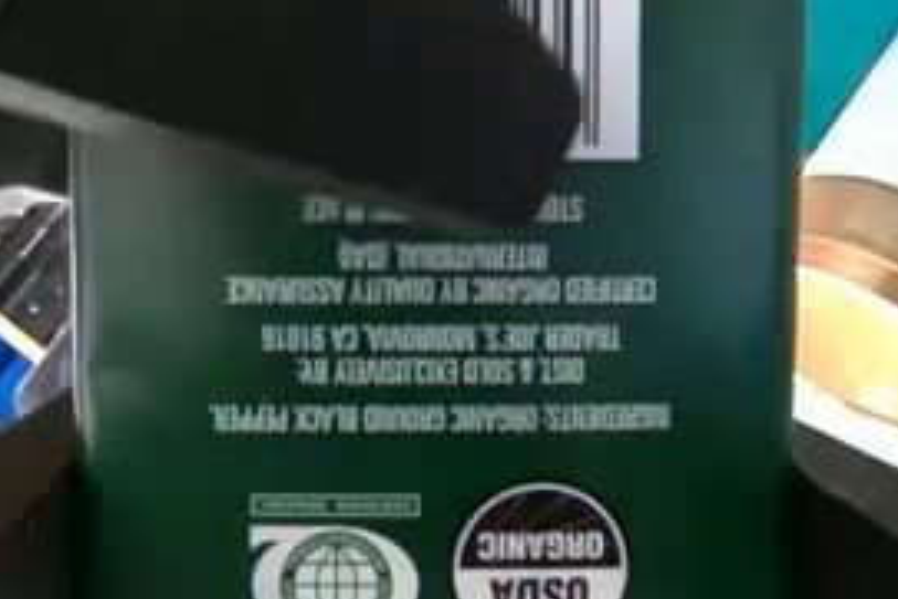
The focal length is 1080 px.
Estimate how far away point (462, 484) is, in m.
0.081
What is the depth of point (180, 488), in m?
0.081
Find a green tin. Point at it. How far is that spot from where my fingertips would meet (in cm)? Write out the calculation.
Where the fingertips would meet: at (419, 427), depth ≈ 10.9 cm
Green tin: at (435, 425), depth ≈ 8.0 cm
Forward = object depth - fingertip depth = 8.0 - 10.9 = -2.9 cm
Right of the fingertips ≈ -0.2 cm
Down from the fingertips ≈ -0.5 cm
Total distance = √(forward² + right² + down²) = √((-2.9)² + (-0.2)² + (-0.5)²) = 2.9 cm
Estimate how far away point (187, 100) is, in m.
0.064
